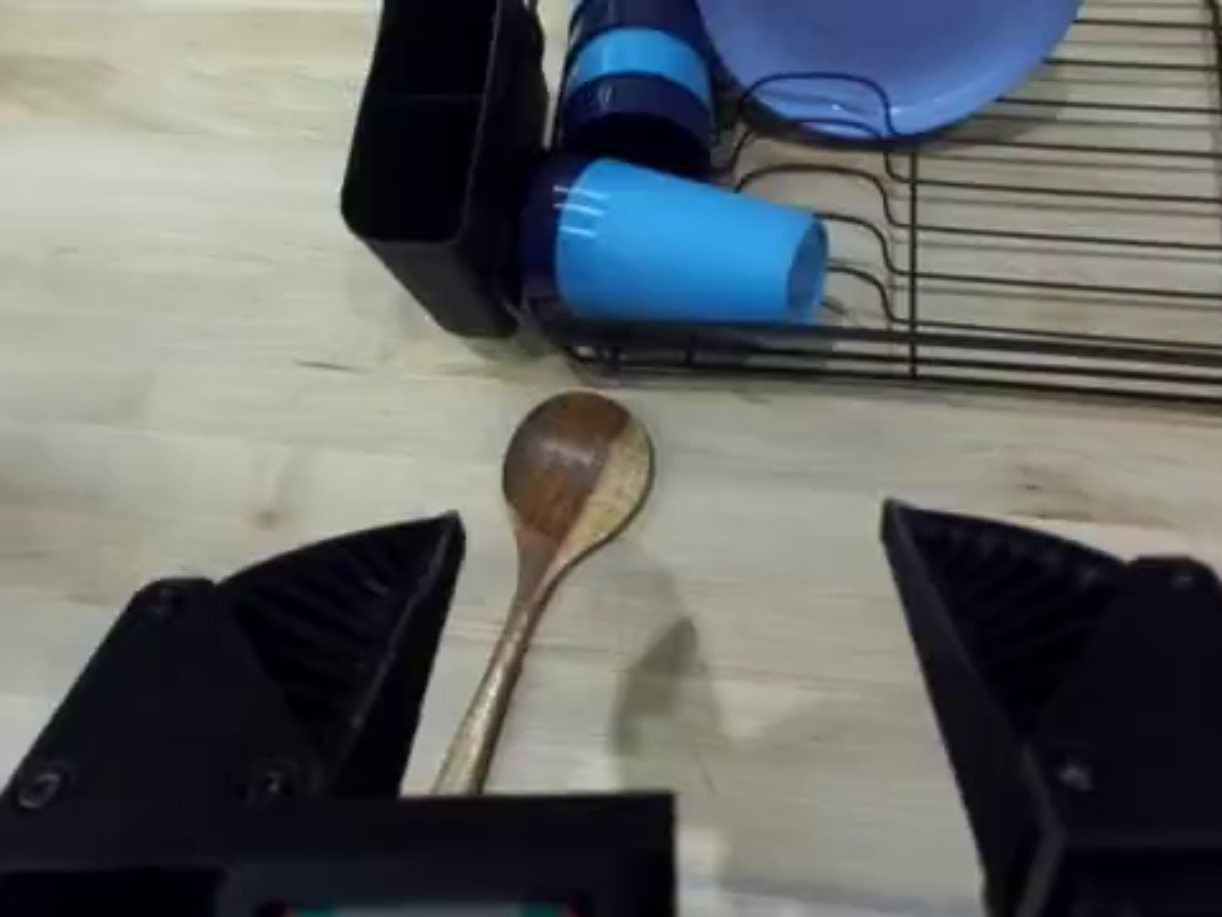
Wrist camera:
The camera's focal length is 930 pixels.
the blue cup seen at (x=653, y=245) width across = 0.059 metres
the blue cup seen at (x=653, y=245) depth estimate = 0.388 metres
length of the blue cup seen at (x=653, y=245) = 0.131 metres
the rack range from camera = 0.478 metres
